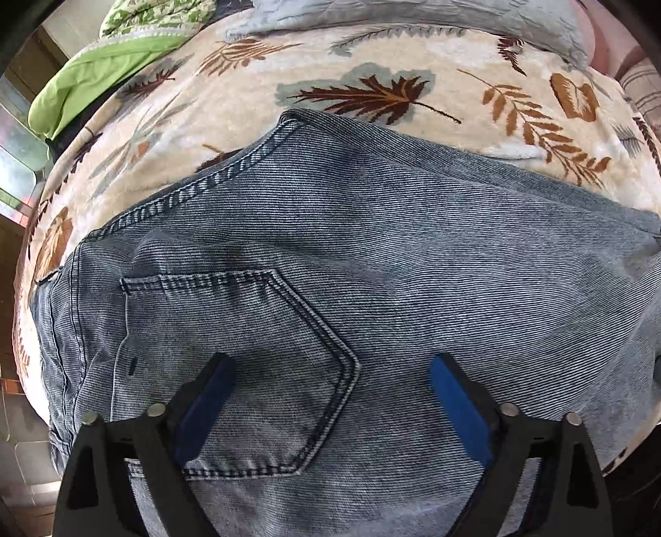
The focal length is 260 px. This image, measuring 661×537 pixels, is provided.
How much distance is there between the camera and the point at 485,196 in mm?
124

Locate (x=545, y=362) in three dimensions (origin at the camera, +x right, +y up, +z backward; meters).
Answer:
(0.106, -0.044, -0.089)

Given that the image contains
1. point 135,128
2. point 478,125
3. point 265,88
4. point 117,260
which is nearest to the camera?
point 117,260

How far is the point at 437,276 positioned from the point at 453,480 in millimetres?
99

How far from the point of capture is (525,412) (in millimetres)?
82

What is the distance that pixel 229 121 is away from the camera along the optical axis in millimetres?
189

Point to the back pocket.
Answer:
(231, 349)

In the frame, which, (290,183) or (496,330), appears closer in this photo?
(496,330)

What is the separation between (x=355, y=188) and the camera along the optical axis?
0.128 m

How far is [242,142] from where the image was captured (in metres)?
0.177

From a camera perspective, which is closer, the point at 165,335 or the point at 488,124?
the point at 165,335

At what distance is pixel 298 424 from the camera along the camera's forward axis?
98 mm

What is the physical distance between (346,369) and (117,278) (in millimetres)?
131

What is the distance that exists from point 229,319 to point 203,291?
0.020 metres

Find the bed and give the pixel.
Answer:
(374, 55)

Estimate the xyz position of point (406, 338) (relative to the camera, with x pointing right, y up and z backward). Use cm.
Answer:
(3.3, -3.0, -10.7)

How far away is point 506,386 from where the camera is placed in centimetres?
9.1

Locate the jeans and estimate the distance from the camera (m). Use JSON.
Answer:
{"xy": [374, 255], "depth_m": 0.120}

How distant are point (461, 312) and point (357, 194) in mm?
76

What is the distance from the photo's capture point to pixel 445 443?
8.9 cm
